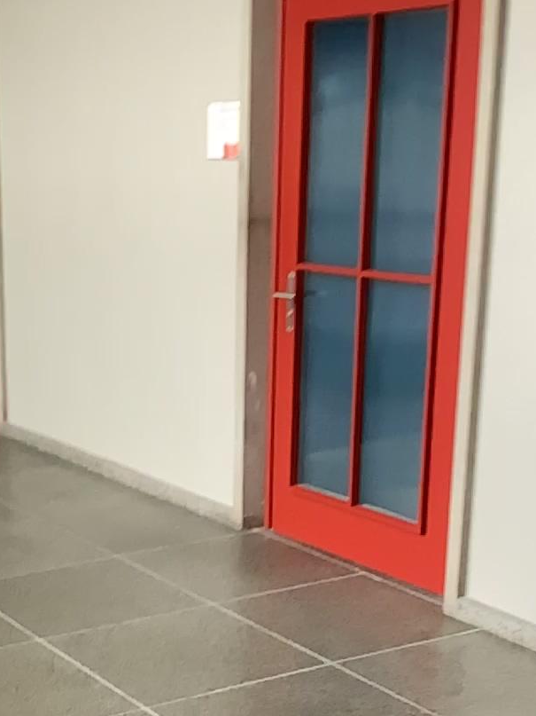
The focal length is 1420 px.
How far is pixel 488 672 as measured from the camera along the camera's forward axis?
4343 mm

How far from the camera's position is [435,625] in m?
4.73

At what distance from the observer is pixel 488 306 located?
15.4 ft

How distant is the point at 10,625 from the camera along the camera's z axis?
4.59m
